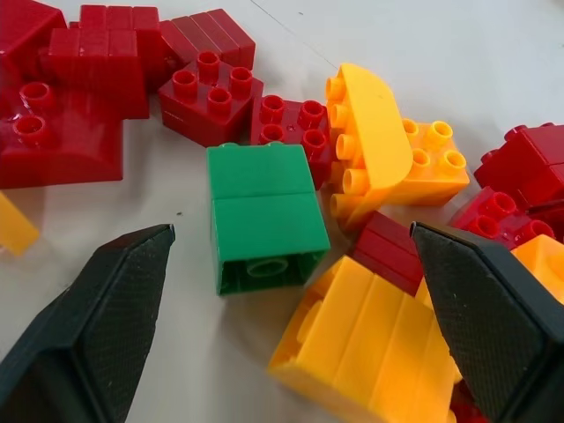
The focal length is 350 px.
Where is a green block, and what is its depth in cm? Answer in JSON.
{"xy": [269, 233], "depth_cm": 9.6}
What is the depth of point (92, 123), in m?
0.118
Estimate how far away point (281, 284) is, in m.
0.112
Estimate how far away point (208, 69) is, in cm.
13.4
